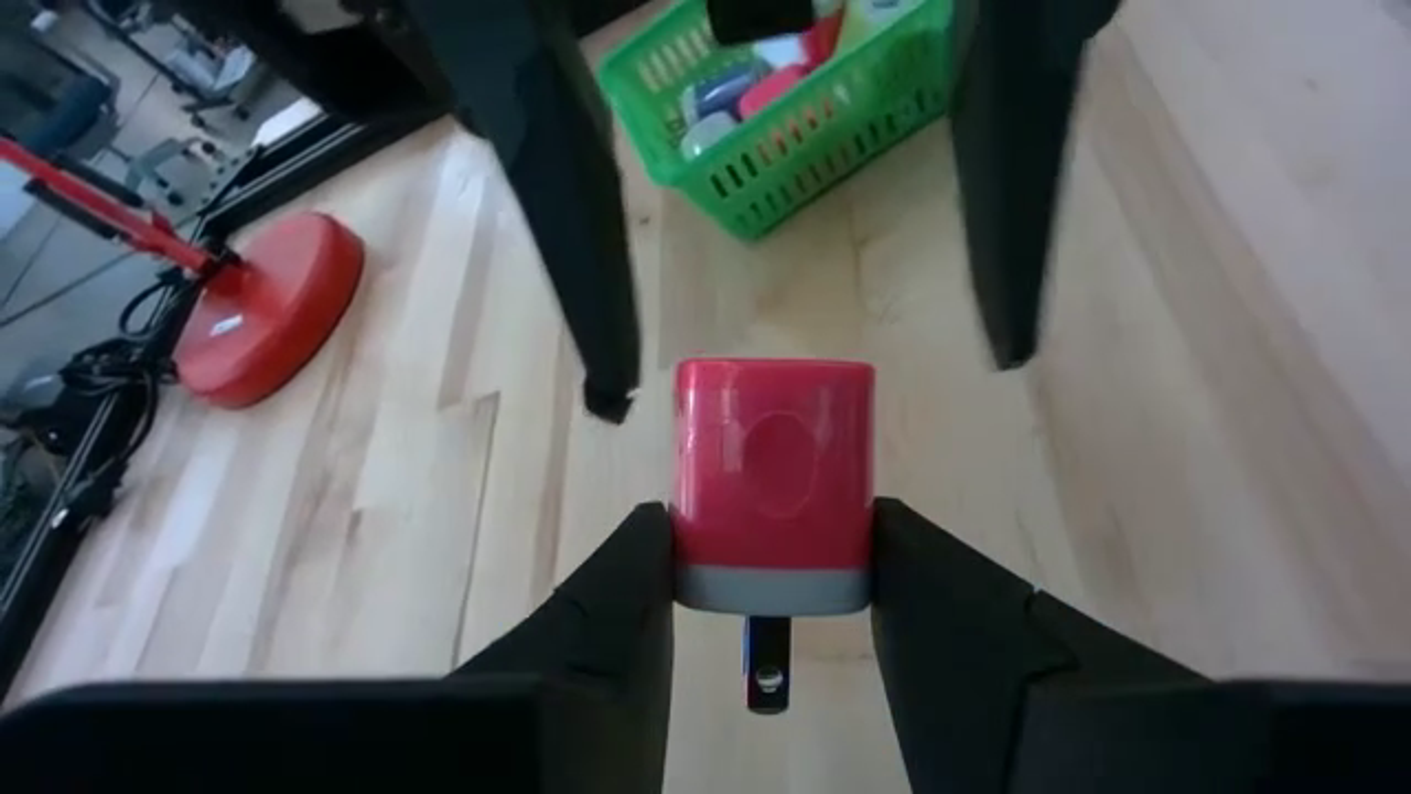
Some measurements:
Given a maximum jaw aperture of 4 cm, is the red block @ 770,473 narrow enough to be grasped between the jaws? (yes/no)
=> yes
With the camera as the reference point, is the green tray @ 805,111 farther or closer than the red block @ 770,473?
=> farther
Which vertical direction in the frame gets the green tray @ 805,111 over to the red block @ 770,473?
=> down
